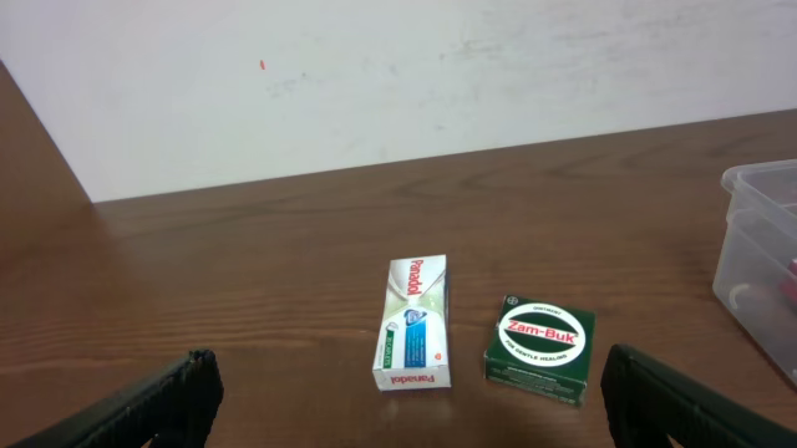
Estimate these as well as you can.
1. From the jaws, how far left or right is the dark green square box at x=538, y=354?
8.9 cm right.
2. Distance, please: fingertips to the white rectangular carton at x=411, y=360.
18.2 cm.
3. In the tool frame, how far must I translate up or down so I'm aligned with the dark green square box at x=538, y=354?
11.6 cm down.
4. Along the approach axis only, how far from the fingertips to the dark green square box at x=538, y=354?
12.6 cm.
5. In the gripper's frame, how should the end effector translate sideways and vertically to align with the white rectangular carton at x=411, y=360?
0.8 cm right; 12.7 cm down.
